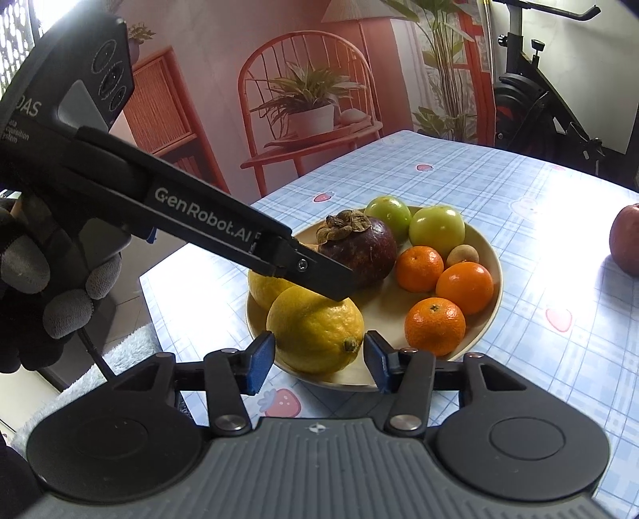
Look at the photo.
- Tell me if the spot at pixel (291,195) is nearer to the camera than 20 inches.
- Yes.
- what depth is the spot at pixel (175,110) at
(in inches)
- I'd estimate 26.0 inches.
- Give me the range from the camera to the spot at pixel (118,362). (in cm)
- It's about 22.4 centimetres away.
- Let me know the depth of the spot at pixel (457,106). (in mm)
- Approximately 822 millimetres.
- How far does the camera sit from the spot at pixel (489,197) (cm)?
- Somewhere near 29.1 centimetres.
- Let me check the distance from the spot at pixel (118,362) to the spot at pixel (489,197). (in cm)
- approx 41.8 centimetres
